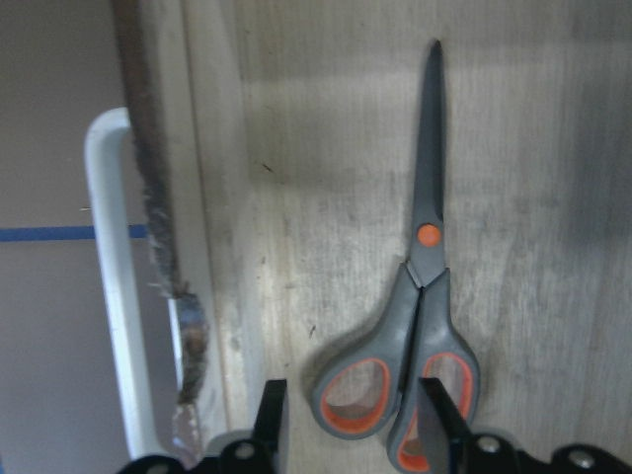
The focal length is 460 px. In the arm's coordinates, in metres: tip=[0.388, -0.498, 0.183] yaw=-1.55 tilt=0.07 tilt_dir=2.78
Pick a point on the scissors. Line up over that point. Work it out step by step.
Scissors: pixel (367, 384)
Where the gripper would land: (347, 334)
Offset right in the image: about 0.010 m
Offset up in the image: about -0.026 m
Image right, in the arm's axes = (cos(yaw), sin(yaw)) = (cos(-1.55), sin(-1.55)) = (0.021, -1.000)
Image up, in the arm's axes = (-sin(yaw), cos(yaw)) = (1.000, 0.021)
Move = offset right * image right + offset up * image up = 0.010 * (0.021, -1.000) + (-0.026) * (1.000, 0.021) = (-0.026, -0.011) m
New position = tip + move = (0.388, -0.498) + (-0.026, -0.011) = (0.362, -0.509) m
Distance to move = sqrt((-0.026)^2 + (-0.011)^2) = 0.028 m
Already lined up (within 0.02 m)? 0.028 >= 0.02, so no
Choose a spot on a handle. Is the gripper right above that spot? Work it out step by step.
Handle: pixel (441, 355)
Where the gripper would land: (347, 334)
Offset right in the image: about 0.045 m
Offset up in the image: about -0.008 m
Image right, in the arm's axes = (cos(yaw), sin(yaw)) = (cos(-1.55), sin(-1.55)) = (0.021, -1.000)
Image up, in the arm's axes = (-sin(yaw), cos(yaw)) = (1.000, 0.021)
Move = offset right * image right + offset up * image up = 0.045 * (0.021, -1.000) + (-0.008) * (1.000, 0.021) = (-0.007, -0.045) m
New position = tip + move = (0.388, -0.498) + (-0.007, -0.045) = (0.381, -0.543) m
Distance to move = sqrt((-0.007)^2 + (-0.045)^2) = 0.046 m
Lined up (within 0.02 m)? 0.046 >= 0.02, so no
